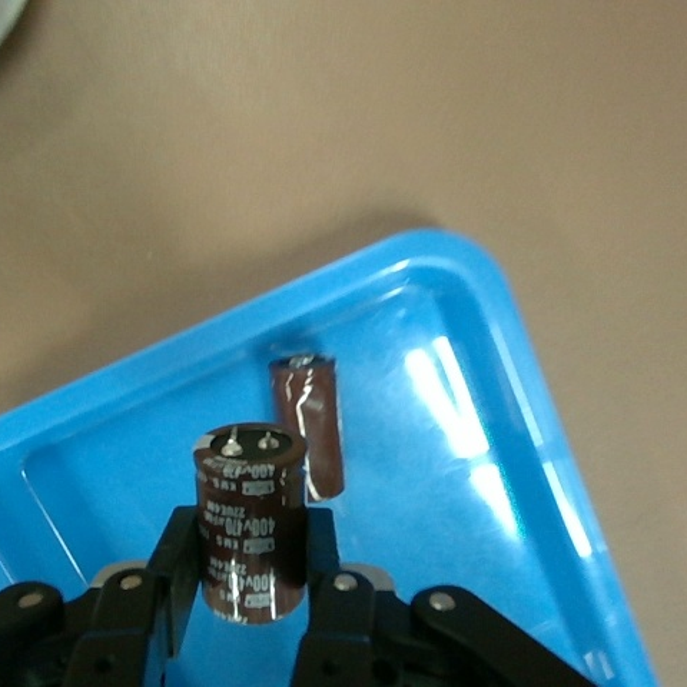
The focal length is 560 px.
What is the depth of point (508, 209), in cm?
24.5
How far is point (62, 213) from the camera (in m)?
0.248
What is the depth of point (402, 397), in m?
0.261
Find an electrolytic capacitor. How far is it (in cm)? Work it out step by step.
Position in the image: (245, 527)
Endpoints: (249, 422), (252, 623)
Apparent size = √((252 - 249)² + (623 - 422)²) = 201 px
Actual size ≈ 5.2 cm
Distance = focal length × actual size / apparent size = 560 × 5.2 / 201 = 14.5 cm
